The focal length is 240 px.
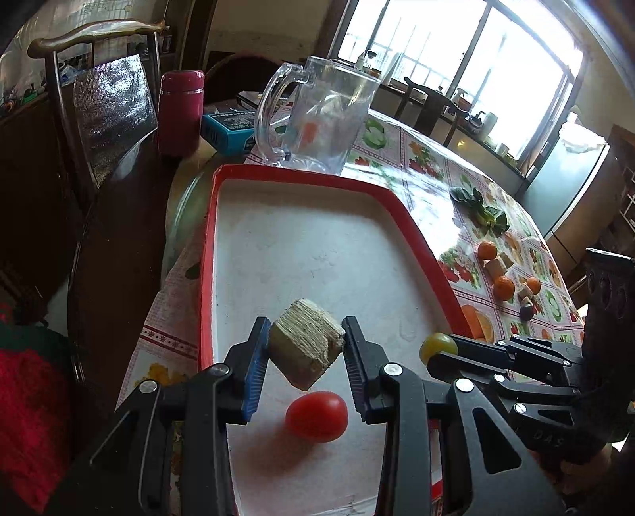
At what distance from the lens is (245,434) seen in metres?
0.11

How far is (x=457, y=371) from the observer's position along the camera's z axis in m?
0.12

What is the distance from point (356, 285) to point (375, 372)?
13.3 centimetres

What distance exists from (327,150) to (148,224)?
0.710ft

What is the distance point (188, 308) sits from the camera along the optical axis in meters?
0.15

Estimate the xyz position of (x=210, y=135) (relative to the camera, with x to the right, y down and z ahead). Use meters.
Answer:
(-0.130, -0.172, 0.288)

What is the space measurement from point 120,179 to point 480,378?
433 mm

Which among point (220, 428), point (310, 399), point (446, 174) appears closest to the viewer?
point (220, 428)

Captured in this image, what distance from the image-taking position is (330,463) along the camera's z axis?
0.11 meters

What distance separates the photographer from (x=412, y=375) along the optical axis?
7.4cm

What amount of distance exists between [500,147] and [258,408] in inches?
81.40

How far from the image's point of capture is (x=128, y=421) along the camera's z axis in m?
0.05

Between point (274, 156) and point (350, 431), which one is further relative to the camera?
point (274, 156)

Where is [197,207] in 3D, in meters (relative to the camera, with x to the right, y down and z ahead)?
(-0.106, -0.052, 0.220)

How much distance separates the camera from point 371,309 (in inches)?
7.73

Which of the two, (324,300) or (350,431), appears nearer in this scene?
(350,431)

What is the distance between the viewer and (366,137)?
39.6 cm

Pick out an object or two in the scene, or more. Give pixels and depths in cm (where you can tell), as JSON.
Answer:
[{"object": "clear glass mug", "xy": [317, 118]}, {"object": "red tomato", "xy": [316, 416], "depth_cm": 10.9}, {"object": "wooden chair", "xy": [99, 99]}, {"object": "maroon flask", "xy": [179, 113], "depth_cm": 26.4}, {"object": "blue box", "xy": [228, 127], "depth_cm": 27.3}, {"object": "red-rimmed white tray", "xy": [317, 246], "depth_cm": 22.4}]
